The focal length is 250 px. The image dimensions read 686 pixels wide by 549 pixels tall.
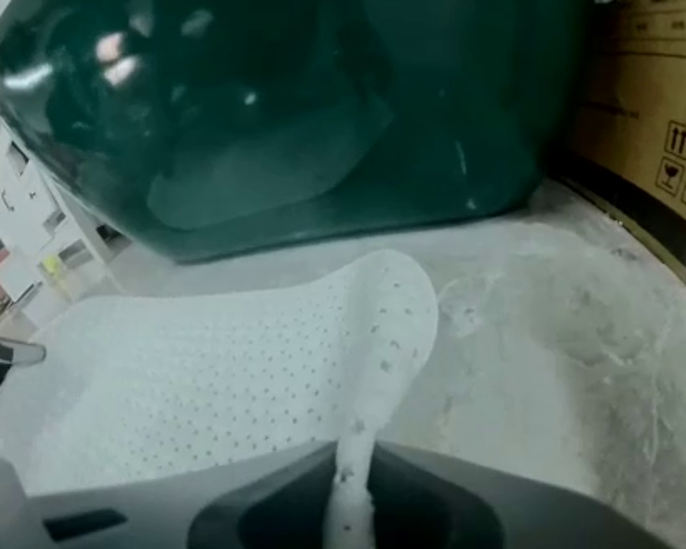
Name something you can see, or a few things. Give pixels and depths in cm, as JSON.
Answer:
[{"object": "mat", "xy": [224, 367], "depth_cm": 22.7}]

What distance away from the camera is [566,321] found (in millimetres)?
187

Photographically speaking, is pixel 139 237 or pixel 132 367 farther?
pixel 139 237

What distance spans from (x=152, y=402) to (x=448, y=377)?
0.959ft

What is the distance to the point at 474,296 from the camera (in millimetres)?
240

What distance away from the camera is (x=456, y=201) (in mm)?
339

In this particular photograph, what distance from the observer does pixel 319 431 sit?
149 mm

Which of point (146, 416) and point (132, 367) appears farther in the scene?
point (132, 367)

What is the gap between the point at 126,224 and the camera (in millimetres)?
421

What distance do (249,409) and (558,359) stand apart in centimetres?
26.3

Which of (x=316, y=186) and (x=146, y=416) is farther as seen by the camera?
(x=316, y=186)

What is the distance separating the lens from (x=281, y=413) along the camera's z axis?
17.6 cm

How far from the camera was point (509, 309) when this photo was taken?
0.707 feet

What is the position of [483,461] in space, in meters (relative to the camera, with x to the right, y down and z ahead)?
(0.089, 0.115, 0.118)

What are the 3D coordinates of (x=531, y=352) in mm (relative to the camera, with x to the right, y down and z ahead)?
(158, 60, 173)

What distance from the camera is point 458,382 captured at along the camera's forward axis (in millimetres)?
167

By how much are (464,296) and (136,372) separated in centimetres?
40.0

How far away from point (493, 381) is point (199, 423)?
25.0 cm
